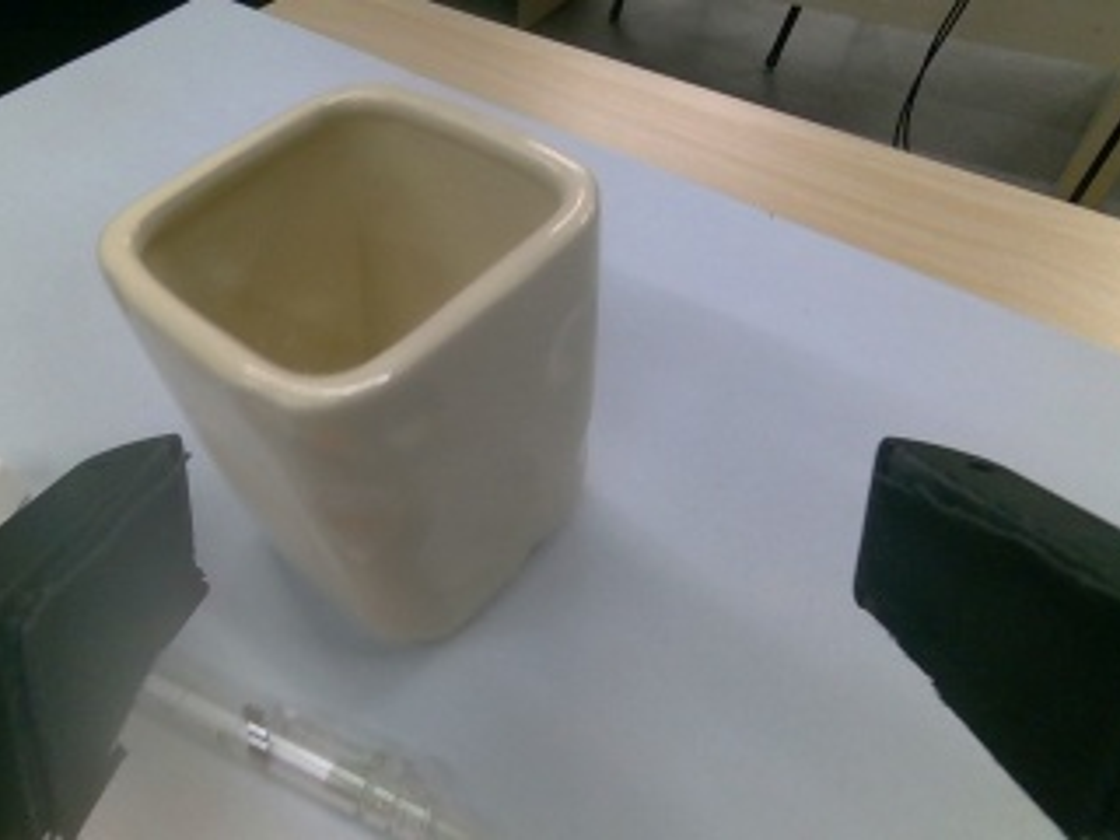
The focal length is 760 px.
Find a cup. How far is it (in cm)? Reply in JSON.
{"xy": [355, 271], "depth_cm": 21.2}
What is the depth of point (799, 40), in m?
1.66
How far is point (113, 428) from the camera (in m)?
0.26
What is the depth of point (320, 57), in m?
0.42
